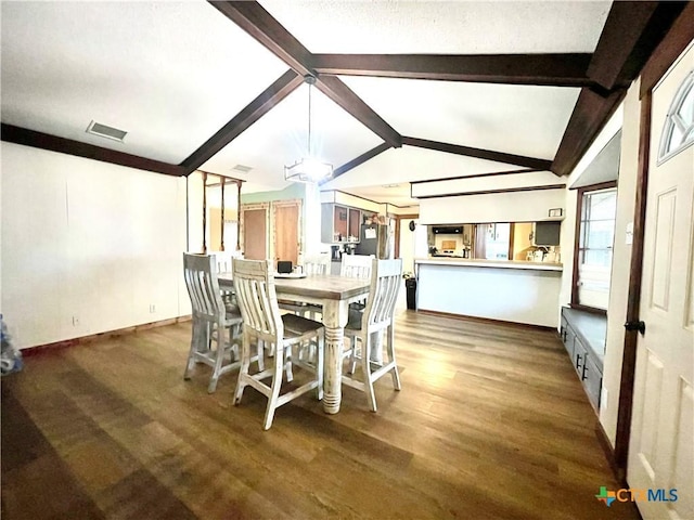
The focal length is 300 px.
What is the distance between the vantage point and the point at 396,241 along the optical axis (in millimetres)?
8273

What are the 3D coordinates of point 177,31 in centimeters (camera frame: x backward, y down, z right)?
(-216, -167, -124)

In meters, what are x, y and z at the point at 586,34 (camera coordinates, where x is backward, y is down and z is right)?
(-1.61, -1.23, 1.30)

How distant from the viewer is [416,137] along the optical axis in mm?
4301

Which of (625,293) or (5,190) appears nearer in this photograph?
(625,293)

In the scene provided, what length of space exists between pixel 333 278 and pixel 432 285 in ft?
9.16

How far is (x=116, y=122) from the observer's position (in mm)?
3152

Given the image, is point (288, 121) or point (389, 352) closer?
point (389, 352)

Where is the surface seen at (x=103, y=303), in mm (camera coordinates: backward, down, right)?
(-3686, 546, -3028)

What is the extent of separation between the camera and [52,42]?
2104 millimetres

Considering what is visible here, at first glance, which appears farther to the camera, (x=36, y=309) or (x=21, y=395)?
(x=36, y=309)

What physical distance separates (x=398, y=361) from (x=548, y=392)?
1281 mm

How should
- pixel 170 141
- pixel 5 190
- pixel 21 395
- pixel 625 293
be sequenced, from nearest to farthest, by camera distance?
1. pixel 625 293
2. pixel 21 395
3. pixel 5 190
4. pixel 170 141

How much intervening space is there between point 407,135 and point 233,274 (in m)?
3.42

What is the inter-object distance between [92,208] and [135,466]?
322 cm

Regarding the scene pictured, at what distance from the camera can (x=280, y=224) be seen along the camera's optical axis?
6.29 m

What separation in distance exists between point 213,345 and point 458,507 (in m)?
2.94

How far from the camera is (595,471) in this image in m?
1.58

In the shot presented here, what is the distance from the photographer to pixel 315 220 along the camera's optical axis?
19.1 ft

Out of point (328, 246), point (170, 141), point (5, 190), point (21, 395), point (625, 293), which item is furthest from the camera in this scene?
point (328, 246)

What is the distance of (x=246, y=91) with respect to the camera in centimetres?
304

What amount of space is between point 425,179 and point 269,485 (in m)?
4.45

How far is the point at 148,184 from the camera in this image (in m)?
4.04
